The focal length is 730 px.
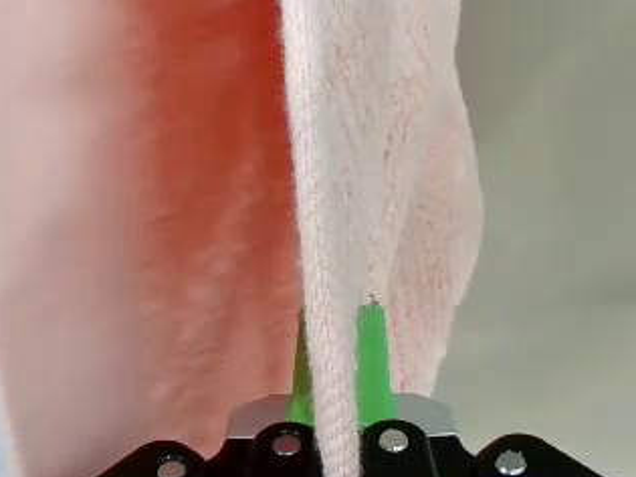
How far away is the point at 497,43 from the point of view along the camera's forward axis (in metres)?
0.446

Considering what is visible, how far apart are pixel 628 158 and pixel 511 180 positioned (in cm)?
8.0

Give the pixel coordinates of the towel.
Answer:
(350, 43)

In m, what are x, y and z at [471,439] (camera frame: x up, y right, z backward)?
(-0.157, 0.116, -0.544)

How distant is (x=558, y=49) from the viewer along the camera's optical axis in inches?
17.21

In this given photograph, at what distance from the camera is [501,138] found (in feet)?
1.528

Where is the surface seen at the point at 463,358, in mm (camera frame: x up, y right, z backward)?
(-89, 105, -523)

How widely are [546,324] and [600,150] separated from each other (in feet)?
0.424

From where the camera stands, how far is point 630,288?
0.474 metres

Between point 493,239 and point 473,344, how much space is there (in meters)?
0.082

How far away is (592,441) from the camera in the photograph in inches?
20.41

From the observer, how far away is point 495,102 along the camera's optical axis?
1.507 ft

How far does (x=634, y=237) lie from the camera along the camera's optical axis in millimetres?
462

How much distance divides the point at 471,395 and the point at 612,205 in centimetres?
17.6

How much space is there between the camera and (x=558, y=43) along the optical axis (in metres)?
0.436
